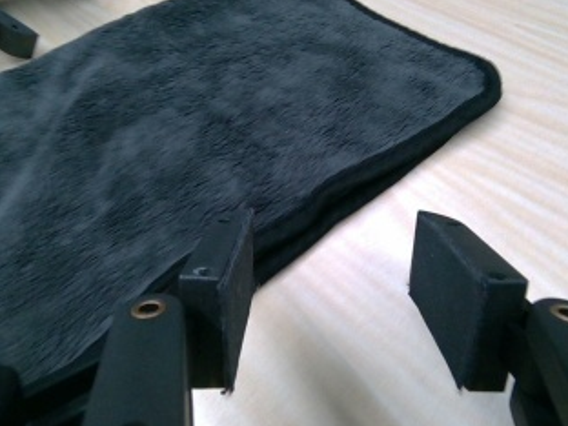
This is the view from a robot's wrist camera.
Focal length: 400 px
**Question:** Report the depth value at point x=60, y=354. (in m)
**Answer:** 0.135 m.

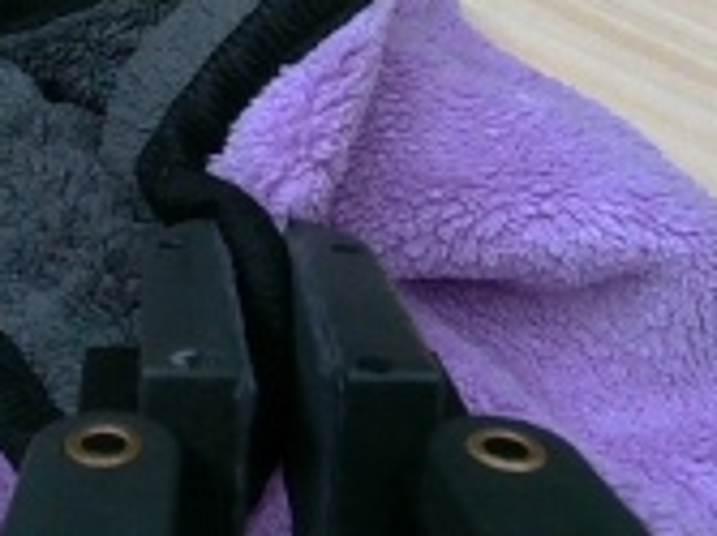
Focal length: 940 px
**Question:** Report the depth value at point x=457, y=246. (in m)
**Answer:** 0.147 m.

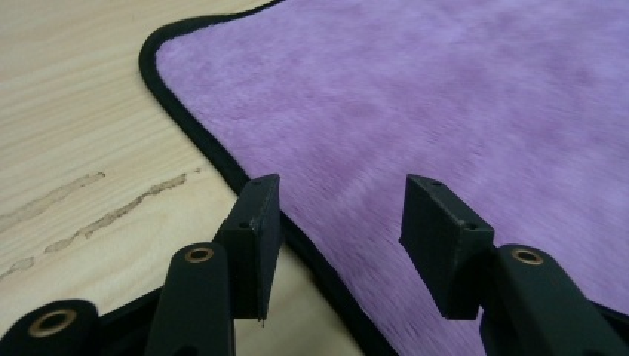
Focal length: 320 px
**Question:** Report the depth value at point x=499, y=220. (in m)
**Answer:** 0.149 m.

